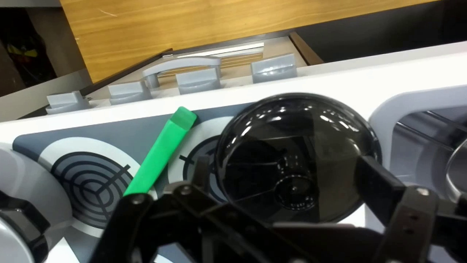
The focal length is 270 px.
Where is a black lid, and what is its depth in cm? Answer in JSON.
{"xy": [294, 141], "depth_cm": 19.1}
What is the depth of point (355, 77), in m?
0.175
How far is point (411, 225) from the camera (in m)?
0.087
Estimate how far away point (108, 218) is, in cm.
26.0
